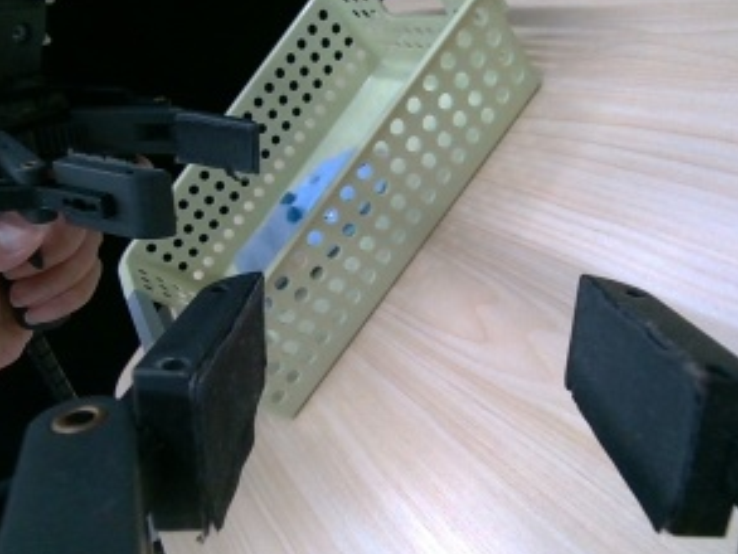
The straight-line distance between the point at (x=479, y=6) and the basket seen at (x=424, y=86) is 5.0 cm.
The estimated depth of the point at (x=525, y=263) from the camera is 28.7 cm.
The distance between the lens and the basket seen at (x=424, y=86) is 30.2 cm.
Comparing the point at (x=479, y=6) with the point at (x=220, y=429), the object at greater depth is the point at (x=479, y=6).
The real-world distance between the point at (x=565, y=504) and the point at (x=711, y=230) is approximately 13.0 cm.
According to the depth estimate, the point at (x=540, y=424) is 24.1 cm from the camera.
